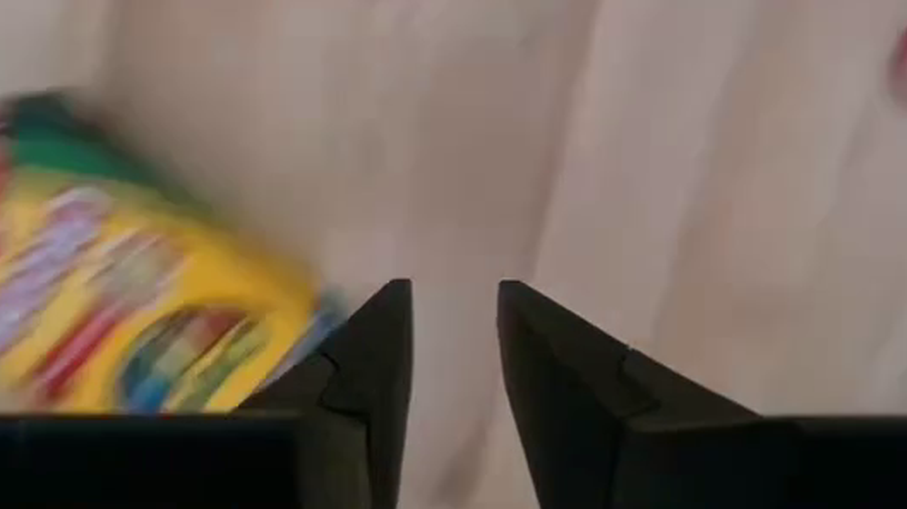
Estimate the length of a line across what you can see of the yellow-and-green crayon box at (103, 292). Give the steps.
Real span ≈ 6.9 cm
Edge pixels: (27, 399), (178, 189)
Span in pixels = √((178 − 27)² + (399 − 189)²) = 259 px
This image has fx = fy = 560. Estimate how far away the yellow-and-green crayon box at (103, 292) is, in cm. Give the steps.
Distance from the camera = focal length × real span / span in pixels = 560 × 6.9 / 259 = 14.9 cm
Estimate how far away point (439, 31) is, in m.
0.158
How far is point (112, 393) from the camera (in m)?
0.149
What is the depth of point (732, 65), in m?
0.164
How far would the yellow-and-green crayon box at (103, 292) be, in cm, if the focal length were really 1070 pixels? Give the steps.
Distance from the camera = focal length × real span / span in pixels = 1070 × 6.9 / 259 = 28.5 cm
